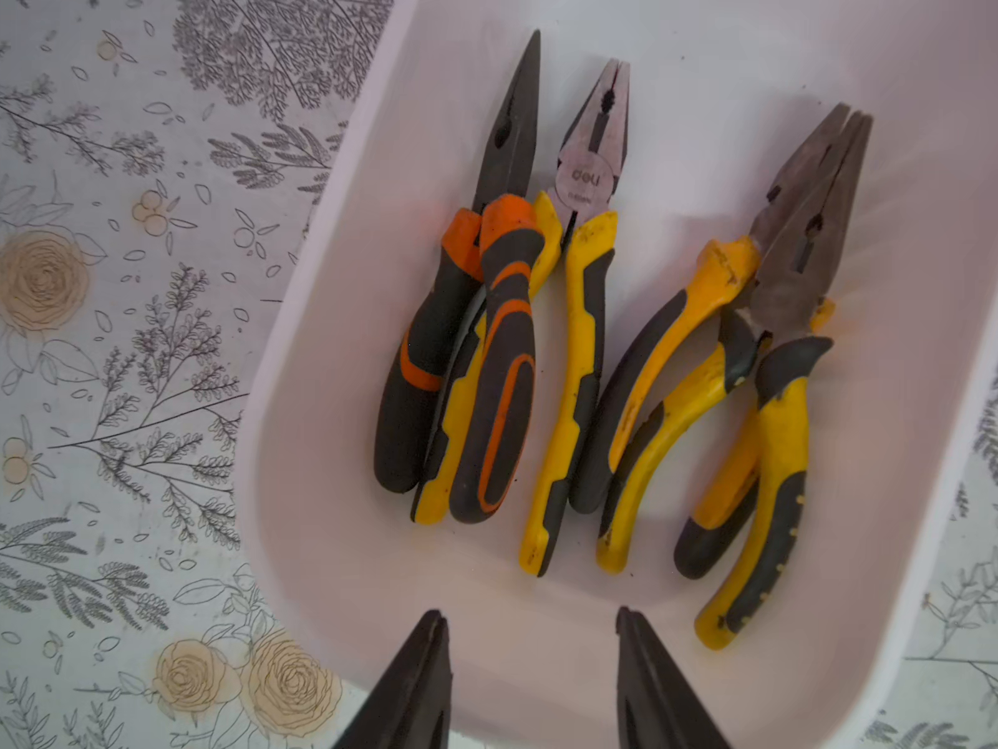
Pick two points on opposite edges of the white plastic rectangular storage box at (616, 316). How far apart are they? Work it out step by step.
Real size ≈ 16.3 cm
Opposite edges: (314, 220), (973, 429)
Size in the image = √((973 − 314)² + (429 − 220)²) = 691 px
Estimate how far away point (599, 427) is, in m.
0.15
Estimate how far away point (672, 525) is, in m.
0.16
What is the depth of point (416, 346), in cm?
14.5
